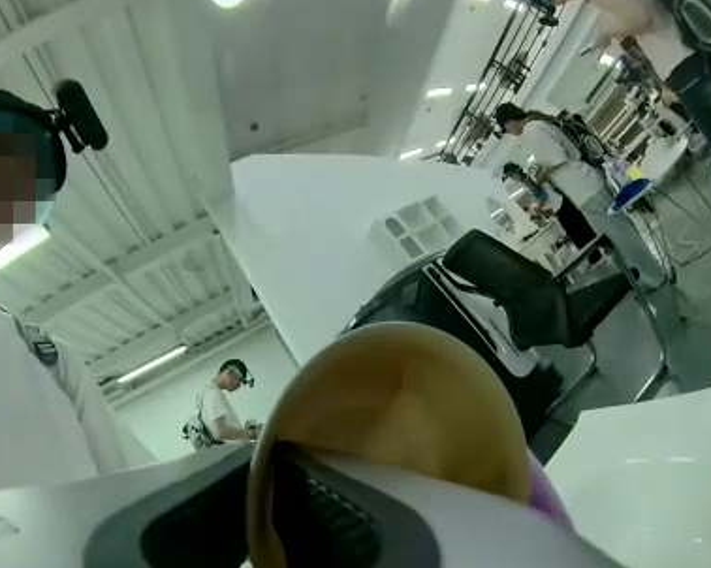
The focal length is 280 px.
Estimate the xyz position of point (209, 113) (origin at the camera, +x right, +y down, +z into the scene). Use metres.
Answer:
(-0.795, -1.034, 1.404)

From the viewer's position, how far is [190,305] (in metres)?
3.506

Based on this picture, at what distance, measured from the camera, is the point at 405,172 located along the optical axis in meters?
3.972

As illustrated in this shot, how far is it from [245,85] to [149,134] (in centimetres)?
379.9

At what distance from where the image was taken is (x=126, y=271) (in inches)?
78.24

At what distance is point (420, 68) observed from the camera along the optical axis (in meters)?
5.821

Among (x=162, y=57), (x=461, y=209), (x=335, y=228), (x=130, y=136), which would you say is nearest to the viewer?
(x=162, y=57)

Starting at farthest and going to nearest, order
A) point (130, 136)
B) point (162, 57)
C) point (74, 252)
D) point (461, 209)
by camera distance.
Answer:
point (461, 209), point (74, 252), point (130, 136), point (162, 57)

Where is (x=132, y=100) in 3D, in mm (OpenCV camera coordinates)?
(-1213, -1132, 1182)

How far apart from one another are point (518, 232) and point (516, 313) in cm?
310.0

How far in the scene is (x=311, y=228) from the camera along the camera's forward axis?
3.048 m

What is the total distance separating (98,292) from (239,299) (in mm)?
2011

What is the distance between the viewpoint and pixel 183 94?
47.32 inches

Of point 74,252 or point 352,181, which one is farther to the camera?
point 352,181

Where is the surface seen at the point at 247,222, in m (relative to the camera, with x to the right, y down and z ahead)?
(-0.788, -0.472, 2.004)

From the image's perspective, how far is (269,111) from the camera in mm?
5066

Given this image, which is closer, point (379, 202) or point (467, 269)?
point (467, 269)

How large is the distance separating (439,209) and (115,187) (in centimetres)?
338.9

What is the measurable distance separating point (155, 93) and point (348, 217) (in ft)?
7.629

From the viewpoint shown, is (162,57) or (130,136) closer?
(162,57)

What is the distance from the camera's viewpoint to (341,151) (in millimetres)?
7114

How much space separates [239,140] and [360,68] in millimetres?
3058

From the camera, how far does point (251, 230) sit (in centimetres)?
198.7
